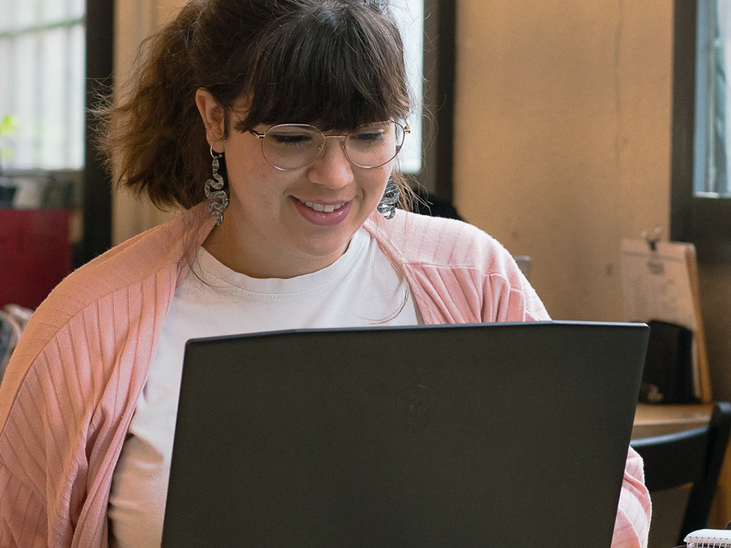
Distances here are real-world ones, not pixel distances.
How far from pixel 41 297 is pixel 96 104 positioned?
1070 millimetres

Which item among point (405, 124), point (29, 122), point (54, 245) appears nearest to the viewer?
point (405, 124)

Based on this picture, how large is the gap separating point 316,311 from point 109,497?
0.31 metres

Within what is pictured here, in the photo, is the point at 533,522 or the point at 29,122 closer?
the point at 533,522

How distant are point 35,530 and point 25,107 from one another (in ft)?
19.3

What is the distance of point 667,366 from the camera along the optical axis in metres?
2.85

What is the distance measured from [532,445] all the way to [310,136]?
1.64 feet

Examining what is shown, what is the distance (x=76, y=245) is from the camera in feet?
19.2

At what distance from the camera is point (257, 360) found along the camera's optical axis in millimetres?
1163

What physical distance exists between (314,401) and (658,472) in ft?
4.26

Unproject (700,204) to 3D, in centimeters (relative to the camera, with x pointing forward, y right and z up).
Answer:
(284, 59, 12)

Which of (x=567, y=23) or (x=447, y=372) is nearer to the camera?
(x=447, y=372)

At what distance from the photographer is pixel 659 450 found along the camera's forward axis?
2.36m

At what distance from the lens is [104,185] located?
5.40 meters

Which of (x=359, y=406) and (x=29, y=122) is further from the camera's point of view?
(x=29, y=122)

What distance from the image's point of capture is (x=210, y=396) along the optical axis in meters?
1.16

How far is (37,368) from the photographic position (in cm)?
166

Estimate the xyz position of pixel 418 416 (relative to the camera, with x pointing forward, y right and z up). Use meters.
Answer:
(1.21, 0.04, -0.11)

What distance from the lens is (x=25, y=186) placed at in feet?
22.8

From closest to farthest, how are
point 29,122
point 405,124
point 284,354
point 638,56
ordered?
point 284,354, point 405,124, point 638,56, point 29,122

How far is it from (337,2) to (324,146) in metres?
0.15

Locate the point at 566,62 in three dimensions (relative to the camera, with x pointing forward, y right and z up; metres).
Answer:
(3.21, 0.40, 0.42)

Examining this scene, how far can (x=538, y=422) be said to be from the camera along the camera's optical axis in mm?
1248
